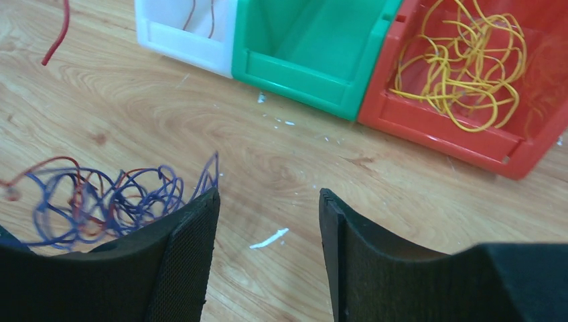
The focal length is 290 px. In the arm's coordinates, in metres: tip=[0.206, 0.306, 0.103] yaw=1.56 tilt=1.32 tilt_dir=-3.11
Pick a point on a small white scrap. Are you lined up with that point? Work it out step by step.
Small white scrap: pixel (280, 233)
Where the gripper would land if it went straight down: (292, 232)
Error right in the image ≈ -0.009 m
Error up in the image ≈ 0.000 m
Image right, in the arm's axes = (cos(yaw), sin(yaw)) = (cos(1.56), sin(1.56)) = (0.011, 1.000)
Image up, in the arm's axes = (-sin(yaw), cos(yaw)) = (-1.000, 0.011)
Move = error right × image right + error up × image up = -0.009 × (0.011, 1.000) + 0.000 × (-1.000, 0.011) = (0.000, -0.009) m
Goal = tip + move = (0.206, 0.306) + (0.000, -0.009) = (0.206, 0.297) m
Length of the move = √(0.000² + (-0.009)²) = 0.009 m
Lined up (within 0.02 m)? 0.009 < 0.02, so yes
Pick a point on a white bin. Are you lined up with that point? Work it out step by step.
White bin: pixel (162, 15)
Where the gripper would land if it went straight down: (292, 232)
Error right in the image ≈ -0.129 m
Error up in the image ≈ 0.224 m
Image right, in the arm's axes = (cos(yaw), sin(yaw)) = (cos(1.56), sin(1.56)) = (0.011, 1.000)
Image up, in the arm's axes = (-sin(yaw), cos(yaw)) = (-1.000, 0.011)
Move = error right × image right + error up × image up = -0.129 × (0.011, 1.000) + 0.224 × (-1.000, 0.011) = (-0.225, -0.127) m
Goal = tip + move = (0.206, 0.306) + (-0.225, -0.127) = (-0.019, 0.179) m
Length of the move = √((-0.225)² + (-0.127)²) = 0.258 m
Lined up (within 0.02 m)? 0.258 ≥ 0.02, so no
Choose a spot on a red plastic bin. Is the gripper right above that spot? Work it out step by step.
Red plastic bin: pixel (506, 150)
Where the gripper would land if it went straight down: (292, 232)
Error right in the image ≈ 0.152 m
Error up in the image ≈ 0.042 m
Image right, in the arm's axes = (cos(yaw), sin(yaw)) = (cos(1.56), sin(1.56)) = (0.011, 1.000)
Image up, in the arm's axes = (-sin(yaw), cos(yaw)) = (-1.000, 0.011)
Move = error right × image right + error up × image up = 0.152 × (0.011, 1.000) + 0.042 × (-1.000, 0.011) = (-0.040, 0.152) m
Goal = tip + move = (0.206, 0.306) + (-0.040, 0.152) = (0.166, 0.458) m
Length of the move = √((-0.040)² + 0.152²) = 0.157 m
Lined up (within 0.02 m)? 0.157 ≥ 0.02, so no
